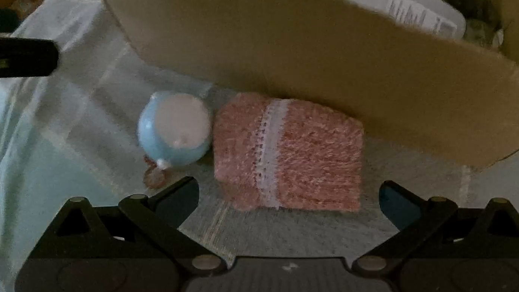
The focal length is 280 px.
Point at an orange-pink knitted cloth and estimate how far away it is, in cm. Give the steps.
Position in the image: (279, 152)
Opposite edges: (213, 151), (361, 152)
Size in the image = sqrt((361 - 213)^2 + (152 - 151)^2) = 148 px
Actual size ≈ 7.9 cm
Distance = focal length * actual size / size in the image = 280 * 7.9 / 148 = 14.9 cm
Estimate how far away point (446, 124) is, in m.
0.135
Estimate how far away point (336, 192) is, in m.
0.136
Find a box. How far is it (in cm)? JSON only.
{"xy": [457, 100], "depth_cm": 11.4}
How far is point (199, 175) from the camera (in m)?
0.169
